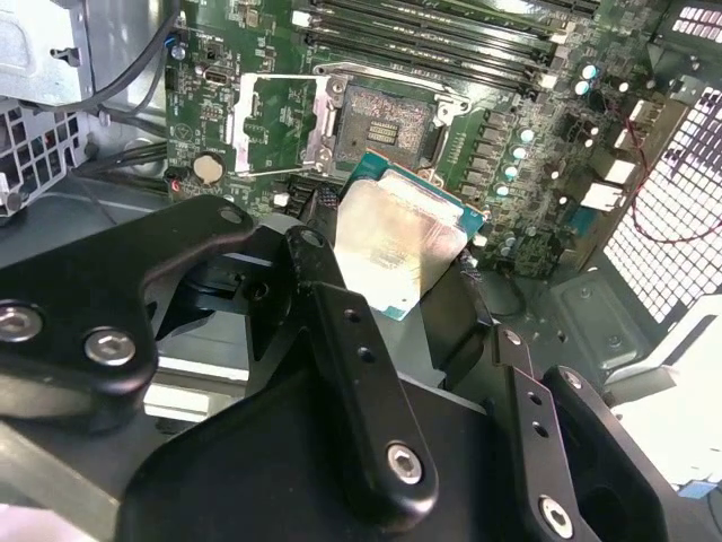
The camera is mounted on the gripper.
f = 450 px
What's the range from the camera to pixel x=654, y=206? Close to 264mm.
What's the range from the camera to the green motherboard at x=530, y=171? Close to 312mm.
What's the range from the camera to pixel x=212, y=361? Close to 221mm.
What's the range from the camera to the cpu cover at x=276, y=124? Close to 297mm.
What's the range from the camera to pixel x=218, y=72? Close to 264mm.
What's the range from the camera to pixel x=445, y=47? Close to 266mm.
